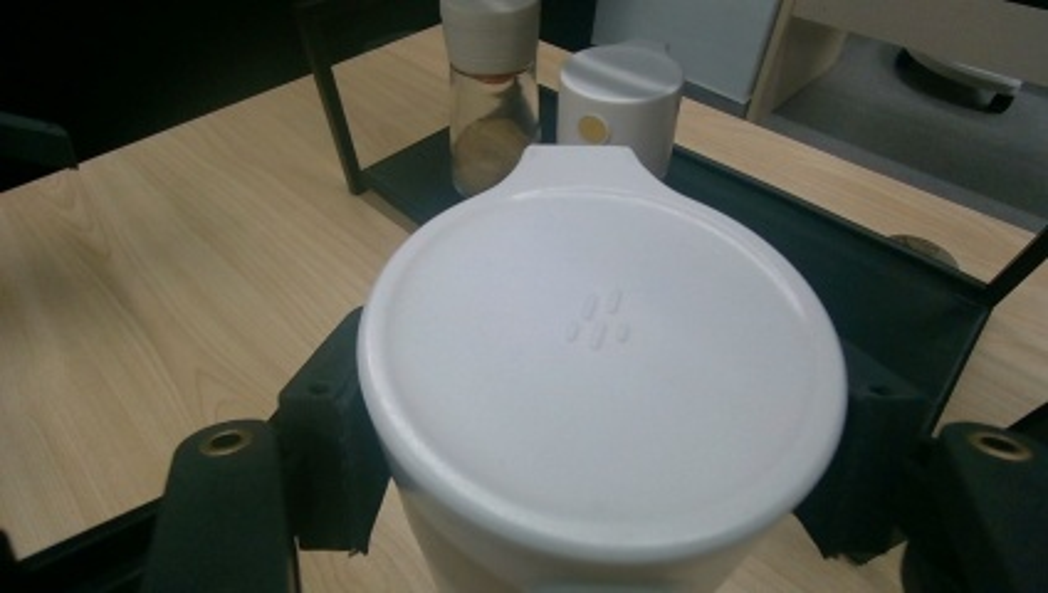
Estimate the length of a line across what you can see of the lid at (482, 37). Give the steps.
Actual size: about 5.3 cm
Edges: (446, 37), (537, 37)
Apparent size = 537 - 446 = 91 px
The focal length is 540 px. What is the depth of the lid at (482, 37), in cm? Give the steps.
Distance = focal length * actual size / apparent size = 540 * 5.3 / 91 = 31.5 cm
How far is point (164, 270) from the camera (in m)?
0.395
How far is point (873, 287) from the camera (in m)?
0.353
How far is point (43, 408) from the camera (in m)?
0.312
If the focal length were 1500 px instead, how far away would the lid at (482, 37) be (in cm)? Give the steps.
Distance = focal length * actual size / apparent size = 1500 * 5.3 / 91 = 87.4 cm
